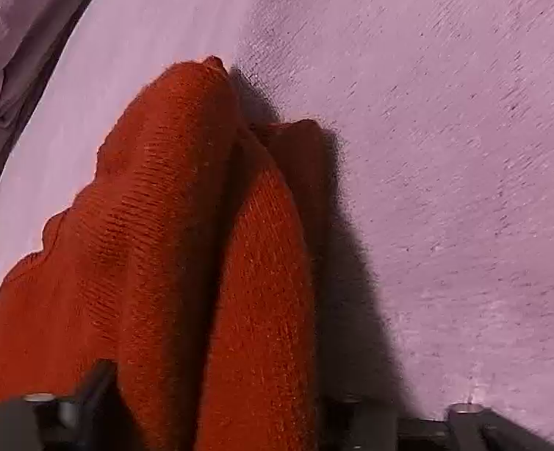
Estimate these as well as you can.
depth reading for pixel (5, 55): 26.4 in
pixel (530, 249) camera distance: 4.0 in
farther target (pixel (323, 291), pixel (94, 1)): pixel (94, 1)
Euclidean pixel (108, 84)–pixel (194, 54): 6.3 in
